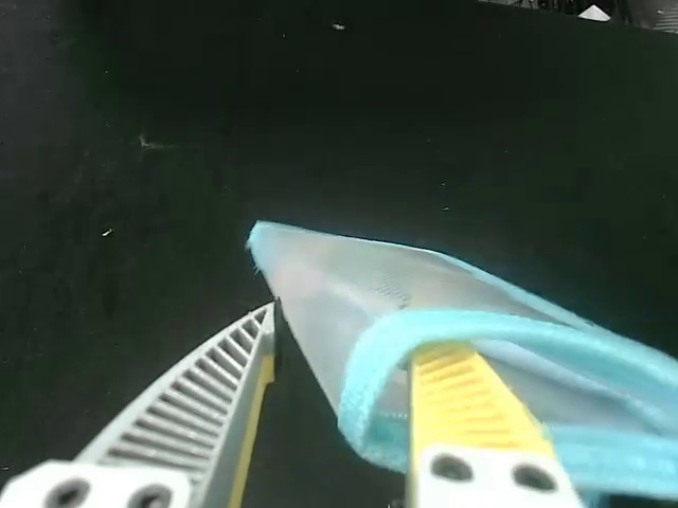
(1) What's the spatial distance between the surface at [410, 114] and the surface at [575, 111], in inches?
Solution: 5.4in
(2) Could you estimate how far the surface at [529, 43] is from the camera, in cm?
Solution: 42.6cm
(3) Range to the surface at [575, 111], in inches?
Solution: 15.7in
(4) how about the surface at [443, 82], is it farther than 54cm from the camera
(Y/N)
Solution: N
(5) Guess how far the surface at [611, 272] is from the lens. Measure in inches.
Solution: 13.3in
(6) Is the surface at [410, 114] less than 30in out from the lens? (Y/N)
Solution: Y
